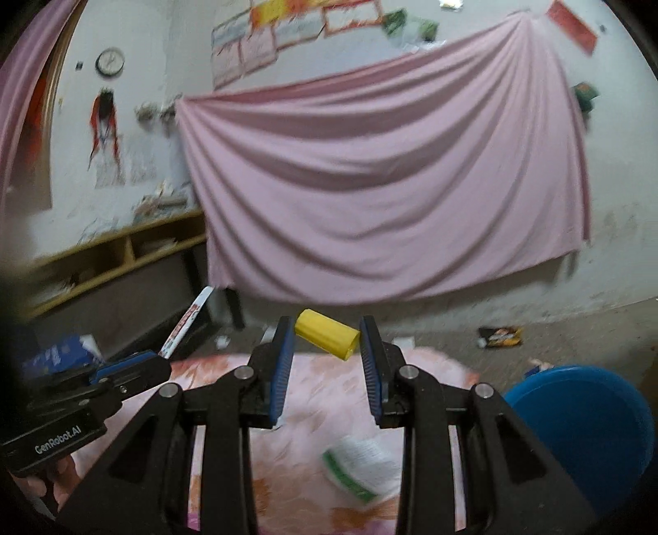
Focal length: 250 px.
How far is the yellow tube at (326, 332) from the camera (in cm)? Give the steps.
Physical size ≈ 1.5 cm
Endpoints: (320, 348), (333, 319)
Size in pixels = √((333 - 320)² + (348 - 319)²) = 32 px
Distance from the camera = focal length × physical size / size in pixels = 250 × 1.5 / 32 = 11.7 cm
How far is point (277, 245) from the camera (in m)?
1.04
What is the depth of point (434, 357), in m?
0.27
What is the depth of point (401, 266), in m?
0.92
